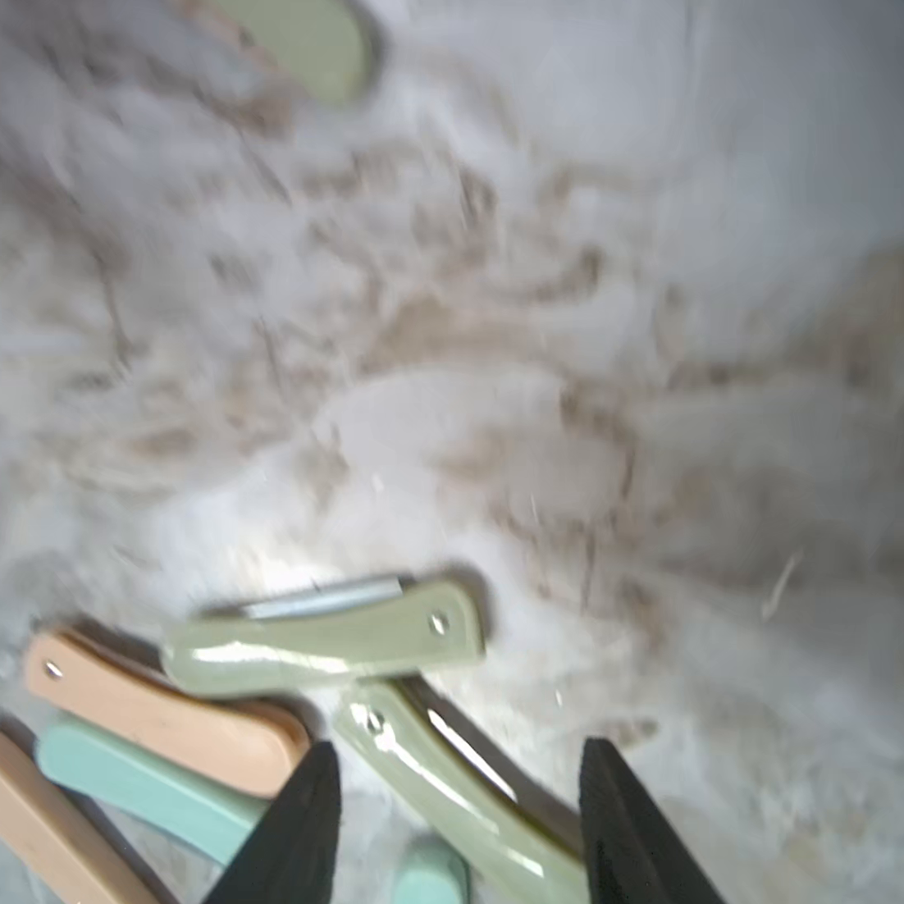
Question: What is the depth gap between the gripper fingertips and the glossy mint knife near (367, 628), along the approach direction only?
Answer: approx. 5.5cm

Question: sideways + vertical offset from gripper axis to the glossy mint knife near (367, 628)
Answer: 2.7cm to the left, then 2.1cm down

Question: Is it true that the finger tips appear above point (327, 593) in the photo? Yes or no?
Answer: no

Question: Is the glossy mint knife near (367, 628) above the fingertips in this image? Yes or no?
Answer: yes

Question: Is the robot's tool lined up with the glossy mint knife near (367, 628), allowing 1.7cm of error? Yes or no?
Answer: no

